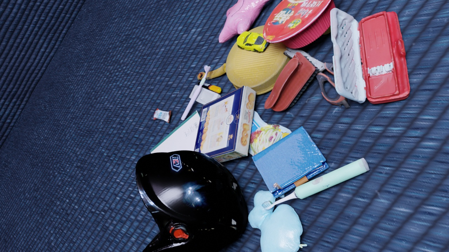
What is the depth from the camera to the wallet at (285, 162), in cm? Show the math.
Edges: (263, 179), (316, 145)
Actual span across the line of sight ≈ 13.4 cm
Span in pixels = sqrt((316 - 263)^2 + (179 - 145)^2) = 63 px
Focal length ≈ 320 px
Depth = focal length * actual span / span in pixels = 320 * 13.4 / 63 = 68.1 cm
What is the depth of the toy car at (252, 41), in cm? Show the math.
Edges: (236, 38), (268, 44)
Actual span across the line of sight ≈ 8.5 cm
Span in pixels = sqrt((268 - 236)^2 + (44 - 38)^2) = 33 px
Depth = focal length * actual span / span in pixels = 320 * 8.5 / 33 = 82.4 cm
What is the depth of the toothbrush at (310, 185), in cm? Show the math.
Edges: (264, 208), (367, 163)
Actual span across the line of sight ≈ 22.3 cm
Span in pixels = sqrt((367 - 264)^2 + (208 - 163)^2) = 112 px
Depth = focal length * actual span / span in pixels = 320 * 22.3 / 112 = 63.7 cm
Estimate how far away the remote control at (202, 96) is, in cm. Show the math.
Edges: (194, 86), (220, 97)
Actual span across the line of sight ≈ 8.7 cm
Span in pixels = sqrt((220 - 194)^2 + (97 - 86)^2) = 28 px
Depth = focal length * actual span / span in pixels = 320 * 8.7 / 28 = 99.4 cm
